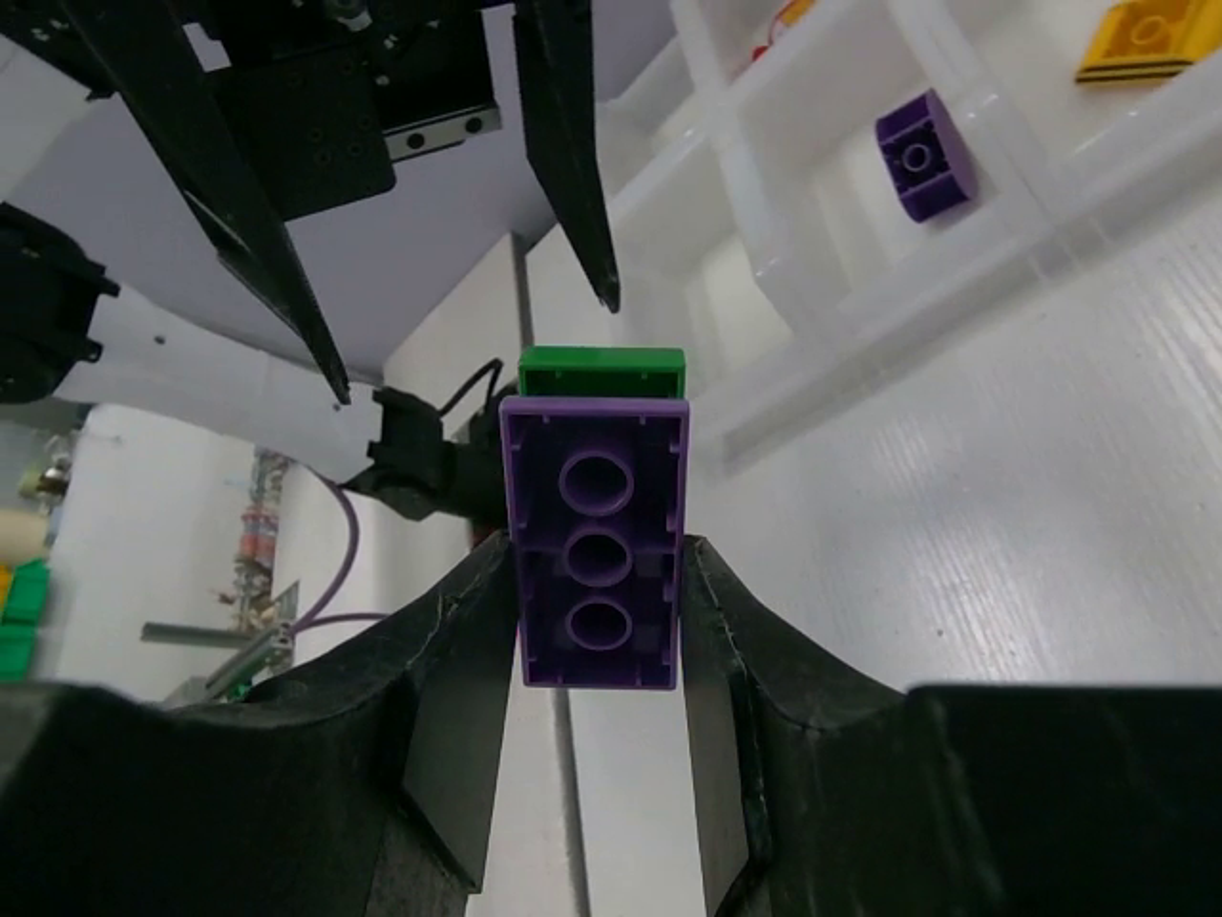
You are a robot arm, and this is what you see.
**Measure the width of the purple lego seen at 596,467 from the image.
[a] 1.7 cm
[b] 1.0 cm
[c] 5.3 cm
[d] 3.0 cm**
d

